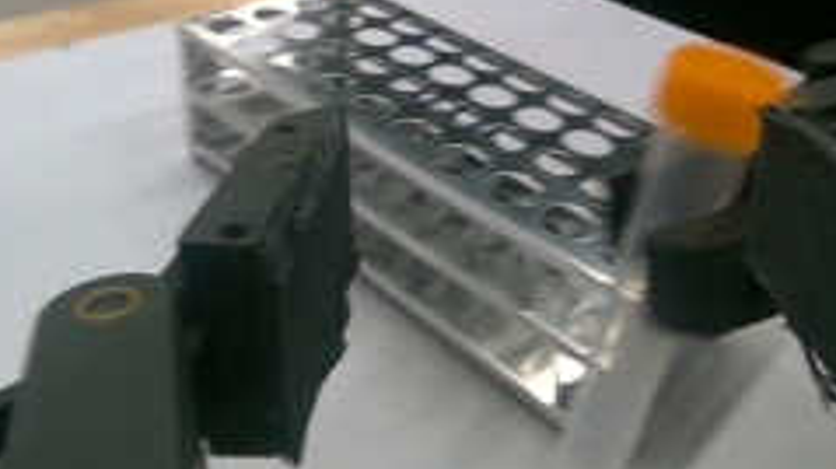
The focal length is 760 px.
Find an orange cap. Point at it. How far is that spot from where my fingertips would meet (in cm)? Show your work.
Where the fingertips would meet: pixel (542, 163), depth ≈ 11.2 cm
Orange cap: pixel (718, 85), depth ≈ 12.1 cm
Ahead = object depth − fingertip depth = 12.1 − 11.2 = 0.9 cm
Right of the fingertips ≈ 2.9 cm
Down from the fingertips ≈ -1.2 cm
Distance = √(ahead² + right² + down²) = √(0.9² + 2.9² + (-1.2)²) = 3.3 cm
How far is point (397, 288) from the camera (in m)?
0.29
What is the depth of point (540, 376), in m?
0.26
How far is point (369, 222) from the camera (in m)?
0.29
